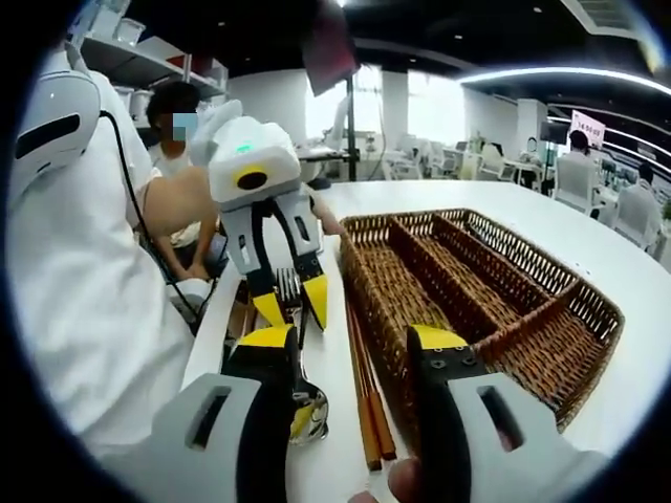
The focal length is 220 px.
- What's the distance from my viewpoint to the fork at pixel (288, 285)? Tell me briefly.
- Looks like 0.265 m.
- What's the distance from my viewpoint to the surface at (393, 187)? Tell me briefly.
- Looks like 0.734 m.
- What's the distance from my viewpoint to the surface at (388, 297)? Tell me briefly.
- Looks like 0.239 m.
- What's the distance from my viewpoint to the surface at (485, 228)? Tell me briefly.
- Looks like 0.327 m.
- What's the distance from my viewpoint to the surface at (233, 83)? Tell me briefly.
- Looks like 3.019 m.
